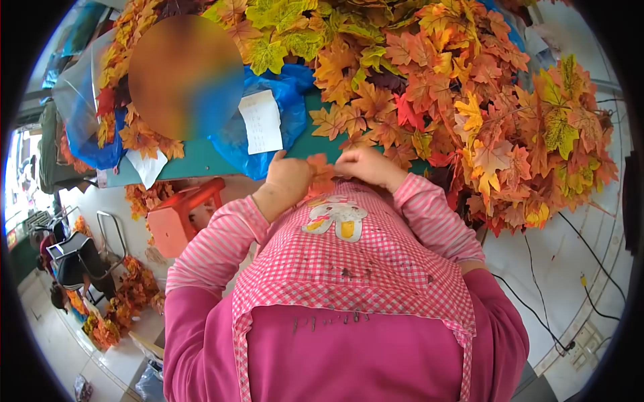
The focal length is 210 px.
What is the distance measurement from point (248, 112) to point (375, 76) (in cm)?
29.6

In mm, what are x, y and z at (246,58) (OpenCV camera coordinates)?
(-157, -292, 325)

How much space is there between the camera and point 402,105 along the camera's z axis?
1.323 feet

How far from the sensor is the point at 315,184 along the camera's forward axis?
44.8 centimetres

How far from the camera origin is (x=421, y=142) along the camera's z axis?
450 mm

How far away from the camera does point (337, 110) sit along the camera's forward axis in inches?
17.61

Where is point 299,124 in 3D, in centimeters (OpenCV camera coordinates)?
(-5.5, -17.6, 44.5)

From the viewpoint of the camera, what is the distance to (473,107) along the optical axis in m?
0.287

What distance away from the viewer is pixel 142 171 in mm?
499

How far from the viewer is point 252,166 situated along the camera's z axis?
47.3 cm

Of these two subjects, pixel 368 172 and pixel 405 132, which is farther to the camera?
pixel 405 132

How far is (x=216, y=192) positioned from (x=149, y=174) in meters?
0.657

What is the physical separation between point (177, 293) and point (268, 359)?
190 millimetres

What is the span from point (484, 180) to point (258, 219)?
43.8 cm

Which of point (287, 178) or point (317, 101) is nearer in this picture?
point (287, 178)

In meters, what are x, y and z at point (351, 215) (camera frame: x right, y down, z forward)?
(0.035, 0.016, 0.256)

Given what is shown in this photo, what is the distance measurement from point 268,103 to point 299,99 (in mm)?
71

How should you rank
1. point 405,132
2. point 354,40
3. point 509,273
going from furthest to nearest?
point 509,273 → point 405,132 → point 354,40

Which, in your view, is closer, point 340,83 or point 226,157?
point 340,83

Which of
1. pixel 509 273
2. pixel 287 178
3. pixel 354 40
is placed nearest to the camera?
pixel 287 178

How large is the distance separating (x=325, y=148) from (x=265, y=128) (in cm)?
14.7

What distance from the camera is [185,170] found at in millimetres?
502

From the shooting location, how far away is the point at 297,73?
36.8 cm
